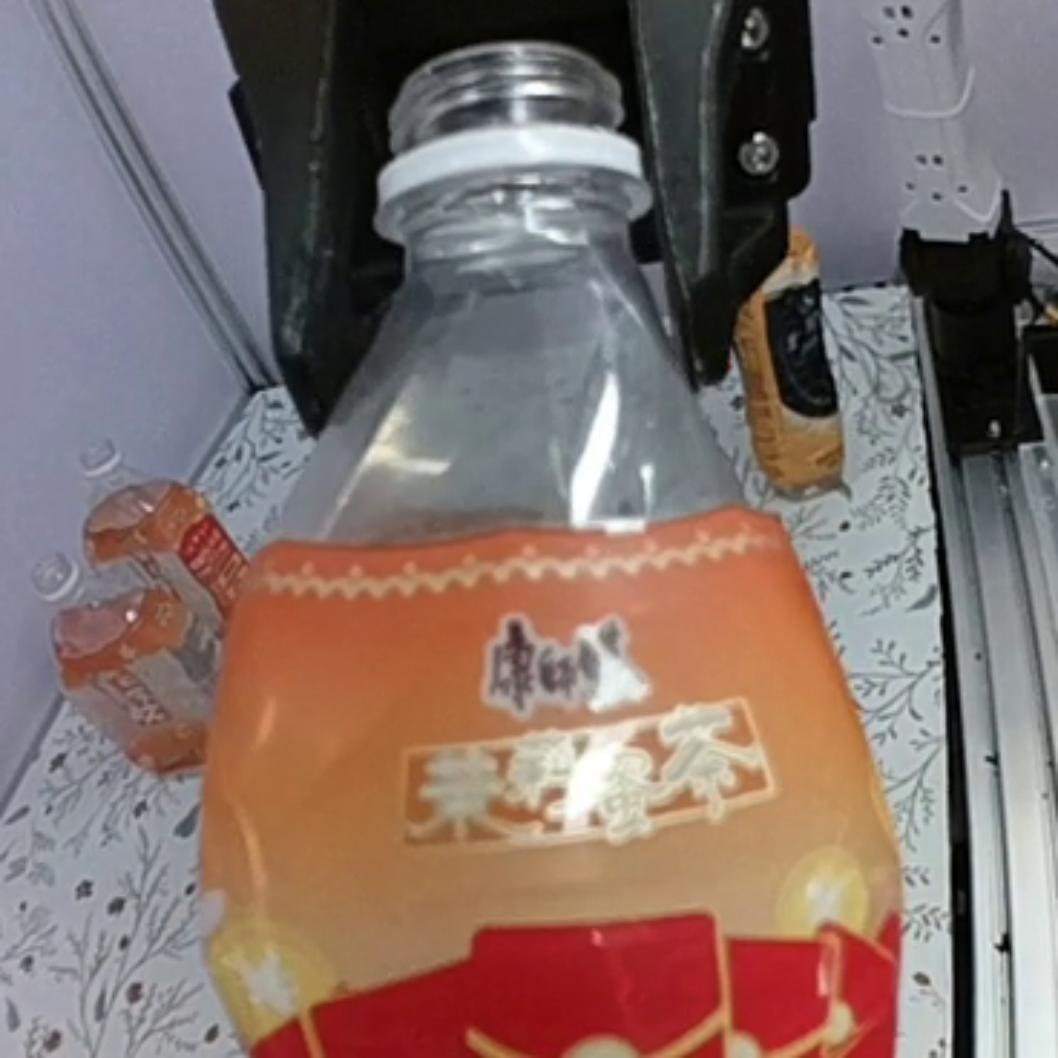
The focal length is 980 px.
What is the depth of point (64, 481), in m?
0.819
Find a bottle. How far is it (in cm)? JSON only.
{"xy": [550, 863], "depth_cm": 5.6}
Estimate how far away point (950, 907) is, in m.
0.430
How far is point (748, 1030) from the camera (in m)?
0.054
